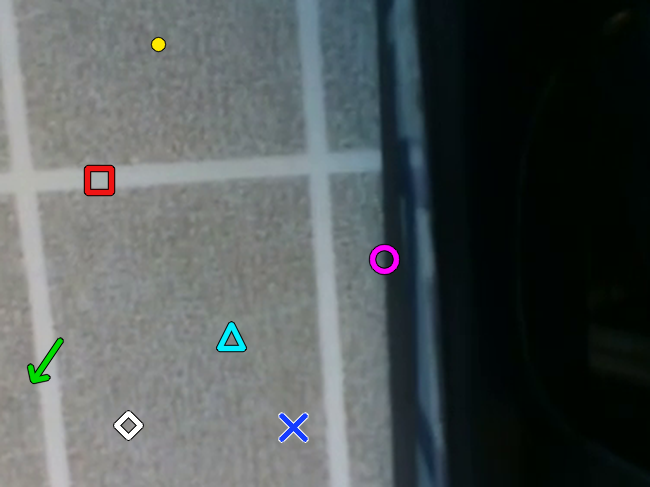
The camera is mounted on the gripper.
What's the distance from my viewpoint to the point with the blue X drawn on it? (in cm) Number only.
14.6

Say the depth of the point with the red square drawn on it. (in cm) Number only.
14.3

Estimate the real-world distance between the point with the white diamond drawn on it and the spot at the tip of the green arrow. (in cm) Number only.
1.5

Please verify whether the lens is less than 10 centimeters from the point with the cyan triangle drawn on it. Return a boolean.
False

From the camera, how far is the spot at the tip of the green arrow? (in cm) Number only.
14.5

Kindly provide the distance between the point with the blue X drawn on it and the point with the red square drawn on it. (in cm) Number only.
4.3

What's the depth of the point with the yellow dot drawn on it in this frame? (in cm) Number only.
14.1

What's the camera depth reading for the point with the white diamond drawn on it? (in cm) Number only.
14.6

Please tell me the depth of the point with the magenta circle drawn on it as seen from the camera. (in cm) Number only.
14.3

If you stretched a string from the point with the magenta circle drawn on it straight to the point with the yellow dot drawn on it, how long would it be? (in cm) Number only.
4.2

